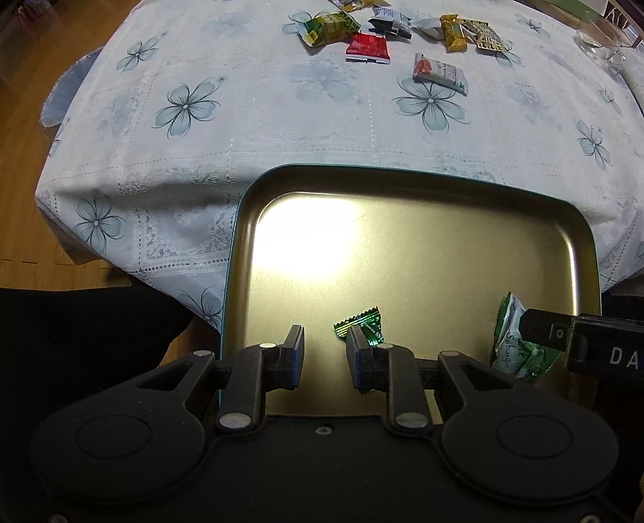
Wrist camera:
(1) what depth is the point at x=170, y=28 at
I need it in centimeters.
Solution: 29.5 cm.
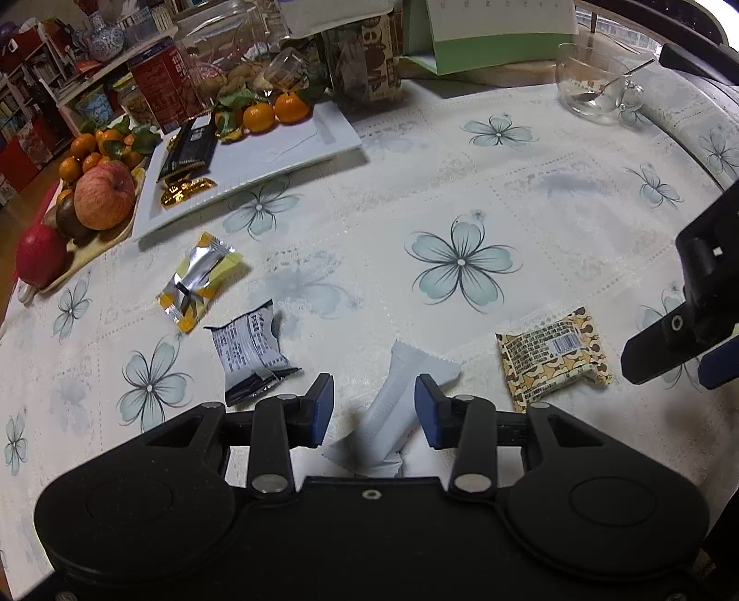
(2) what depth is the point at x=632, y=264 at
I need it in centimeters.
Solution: 21.7 cm.
